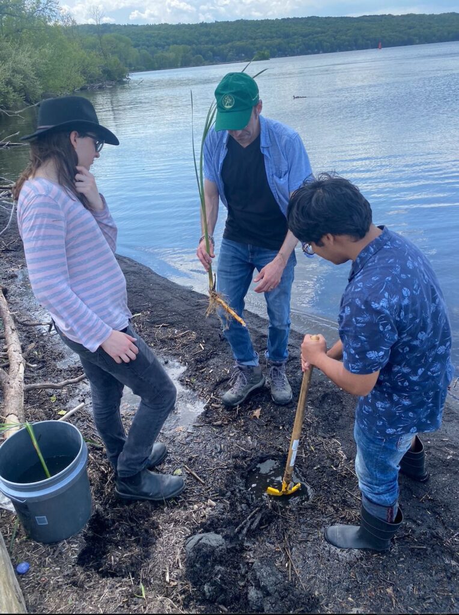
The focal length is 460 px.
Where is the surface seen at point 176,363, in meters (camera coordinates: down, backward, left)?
(0.56, -4.60, 0.53)

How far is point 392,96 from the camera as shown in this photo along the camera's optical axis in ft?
76.9

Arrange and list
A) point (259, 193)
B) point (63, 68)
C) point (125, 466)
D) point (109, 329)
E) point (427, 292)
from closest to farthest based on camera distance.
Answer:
1. point (427, 292)
2. point (109, 329)
3. point (125, 466)
4. point (259, 193)
5. point (63, 68)

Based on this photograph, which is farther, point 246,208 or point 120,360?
point 246,208

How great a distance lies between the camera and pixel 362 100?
75.5 feet

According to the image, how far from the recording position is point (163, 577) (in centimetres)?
240

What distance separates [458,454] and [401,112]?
18998 millimetres

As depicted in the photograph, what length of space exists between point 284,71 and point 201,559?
59.4 m

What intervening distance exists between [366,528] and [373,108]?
21.5 metres

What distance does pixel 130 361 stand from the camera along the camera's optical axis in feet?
7.73

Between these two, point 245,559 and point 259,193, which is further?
point 259,193

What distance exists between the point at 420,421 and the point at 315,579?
105cm

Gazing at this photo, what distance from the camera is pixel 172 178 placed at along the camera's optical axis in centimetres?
1305

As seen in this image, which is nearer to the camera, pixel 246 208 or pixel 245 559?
pixel 245 559

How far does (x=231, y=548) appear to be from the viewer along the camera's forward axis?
8.37 ft

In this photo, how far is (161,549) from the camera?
256 cm

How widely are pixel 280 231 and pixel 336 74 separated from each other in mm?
43472

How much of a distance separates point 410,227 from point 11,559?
7.61 m

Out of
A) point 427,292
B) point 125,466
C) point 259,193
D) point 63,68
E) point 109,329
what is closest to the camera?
point 427,292

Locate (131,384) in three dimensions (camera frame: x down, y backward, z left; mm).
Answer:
(407, -2432, 522)

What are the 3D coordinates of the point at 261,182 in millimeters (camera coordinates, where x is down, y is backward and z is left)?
(-908, -3334, -230)

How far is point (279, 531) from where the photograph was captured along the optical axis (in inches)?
107

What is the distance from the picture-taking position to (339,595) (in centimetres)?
233
